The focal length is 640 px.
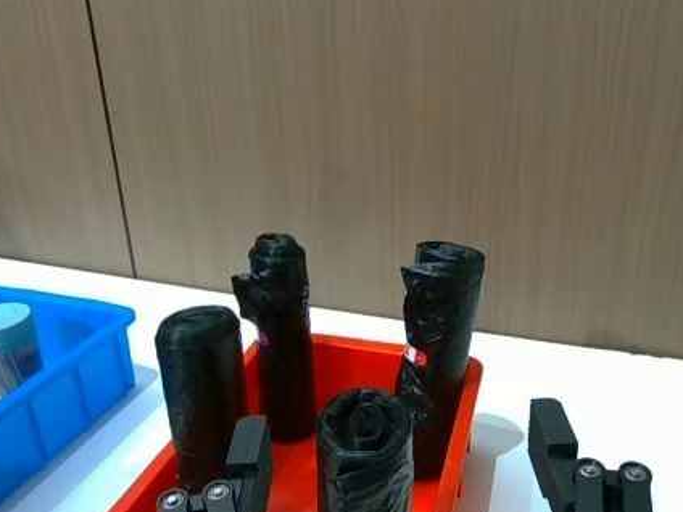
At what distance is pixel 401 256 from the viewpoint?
2.098 ft

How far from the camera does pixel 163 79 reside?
66.1 centimetres

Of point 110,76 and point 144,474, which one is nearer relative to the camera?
point 144,474

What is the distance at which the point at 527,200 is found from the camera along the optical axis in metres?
0.568

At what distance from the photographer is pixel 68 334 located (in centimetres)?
58.6

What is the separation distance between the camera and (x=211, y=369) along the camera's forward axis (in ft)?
1.110

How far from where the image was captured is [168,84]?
25.99 inches

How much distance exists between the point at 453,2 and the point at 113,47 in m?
0.361

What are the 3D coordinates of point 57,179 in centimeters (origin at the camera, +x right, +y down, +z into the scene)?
(-33.3, -9.1, 76.4)

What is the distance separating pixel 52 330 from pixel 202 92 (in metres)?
0.269

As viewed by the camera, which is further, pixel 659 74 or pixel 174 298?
pixel 174 298

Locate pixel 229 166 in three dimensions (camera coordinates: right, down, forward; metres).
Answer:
(-0.117, -0.095, 0.673)

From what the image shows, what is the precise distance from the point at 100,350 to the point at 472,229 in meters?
0.342

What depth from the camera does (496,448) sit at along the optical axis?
482 mm

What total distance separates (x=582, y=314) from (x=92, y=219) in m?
0.562

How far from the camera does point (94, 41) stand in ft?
2.202

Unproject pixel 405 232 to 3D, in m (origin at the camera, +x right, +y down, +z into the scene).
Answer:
(0.064, -0.024, 0.627)

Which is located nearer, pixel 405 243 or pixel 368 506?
pixel 368 506

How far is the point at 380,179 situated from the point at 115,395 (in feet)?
1.001

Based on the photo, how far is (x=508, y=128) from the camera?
1.800ft

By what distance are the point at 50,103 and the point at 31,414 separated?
396 millimetres

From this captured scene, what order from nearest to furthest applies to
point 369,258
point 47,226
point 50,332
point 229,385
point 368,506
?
point 368,506
point 229,385
point 50,332
point 369,258
point 47,226

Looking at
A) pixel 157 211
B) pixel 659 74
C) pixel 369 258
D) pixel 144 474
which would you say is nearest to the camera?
pixel 144 474
